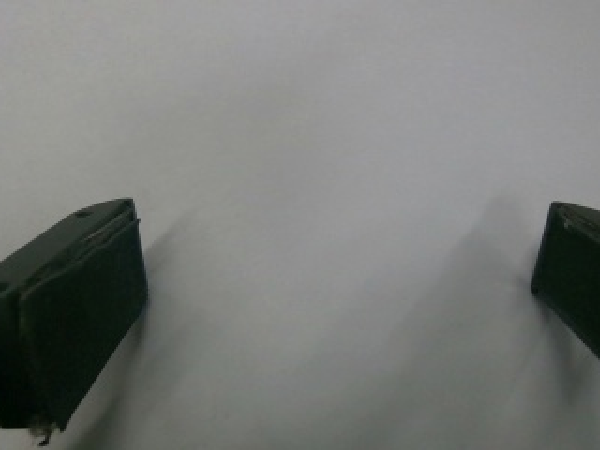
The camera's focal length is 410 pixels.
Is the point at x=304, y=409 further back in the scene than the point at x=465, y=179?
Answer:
Nope
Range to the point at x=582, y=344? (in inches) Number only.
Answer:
3.2
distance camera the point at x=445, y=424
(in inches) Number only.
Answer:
3.3
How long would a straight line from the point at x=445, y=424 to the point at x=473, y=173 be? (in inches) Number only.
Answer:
2.5
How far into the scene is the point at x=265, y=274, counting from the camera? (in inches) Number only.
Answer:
3.9
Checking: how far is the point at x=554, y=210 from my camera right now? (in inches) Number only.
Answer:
3.1
